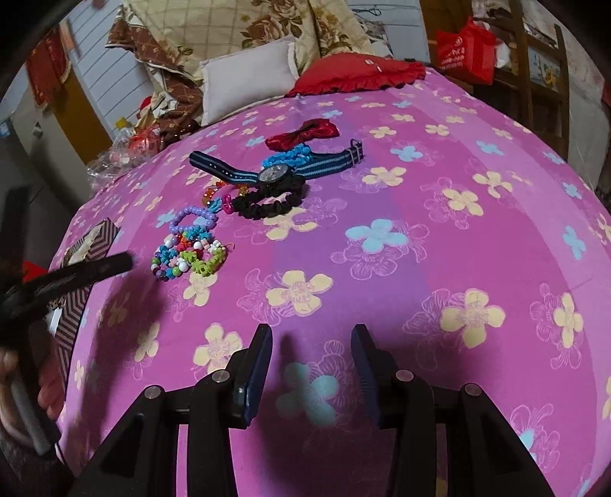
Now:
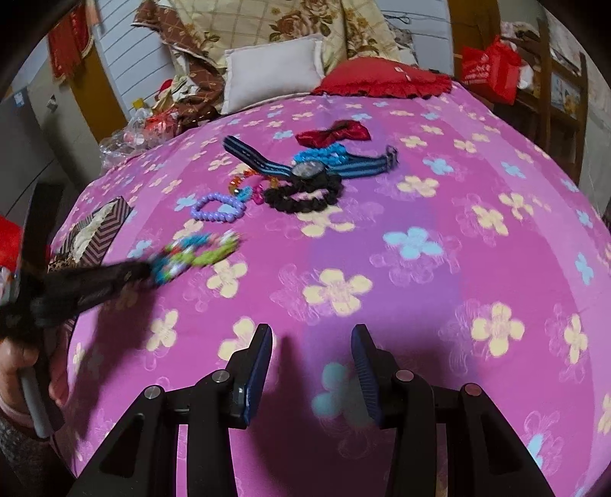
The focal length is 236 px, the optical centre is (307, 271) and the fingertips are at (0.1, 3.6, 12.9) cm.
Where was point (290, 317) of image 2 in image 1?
[255, 320]
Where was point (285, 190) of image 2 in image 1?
[253, 197]
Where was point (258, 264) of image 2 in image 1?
[227, 272]
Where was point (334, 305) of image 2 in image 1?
[295, 306]
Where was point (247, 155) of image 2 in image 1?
[214, 167]
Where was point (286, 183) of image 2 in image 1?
[254, 189]
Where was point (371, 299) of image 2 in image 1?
[332, 297]
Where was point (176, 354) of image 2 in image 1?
[159, 363]
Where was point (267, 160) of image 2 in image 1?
[235, 169]
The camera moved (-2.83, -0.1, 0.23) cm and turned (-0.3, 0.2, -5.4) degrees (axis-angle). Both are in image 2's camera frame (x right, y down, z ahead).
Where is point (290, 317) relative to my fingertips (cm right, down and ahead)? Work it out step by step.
Same point in image 1: (255, 320)
Lens distortion: small
With the camera's turn undone = (255, 320) rotated by (0.3, -0.2, 5.4) degrees = (250, 314)
Shift in x = 250 - 290 = -40 px
Pixels from centre = 250 - 307 = -57 px
Depth = (focal length · move right - pixels from centre · move ahead) / shift = (236 · (-2.83) - (-57) · 0.23) / (-40) = (-667.88 - (-13.11)) / (-40) = -654.77 / (-40) = 16.4 cm
Right of the camera = (x - centre x) · depth / focal length = (290 - 307) · 16.4 / 236 = -1.2 cm
Down from the camera = (y - centre y) · depth / focal length = (317 - 271) · 16.4 / 236 = 3.2 cm
From the fingertips = (right, down, depth) - fingertips = (-1.2, 3.2, 16.4) - (0.1, 3.6, 12.9) = (-1.3, -0.4, 3.5) cm
Is that point where the fingertips would close? no
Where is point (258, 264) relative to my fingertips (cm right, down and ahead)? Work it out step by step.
Same point in image 1: (227, 272)
Lens distortion: too large to triangulate
Depth ≈ 18.8 cm
Right of the camera = (x - centre x) · depth / focal length = (258 - 307) · 18.8 / 236 = -3.9 cm
Down from the camera = (y - centre y) · depth / focal length = (264 - 271) · 18.8 / 236 = -0.6 cm
From the fingertips = (right, down, depth) - fingertips = (-3.9, -0.6, 18.8) - (0.1, 3.6, 12.9) = (-4.0, -4.2, 5.9) cm
Is that point where the fingertips would close? no
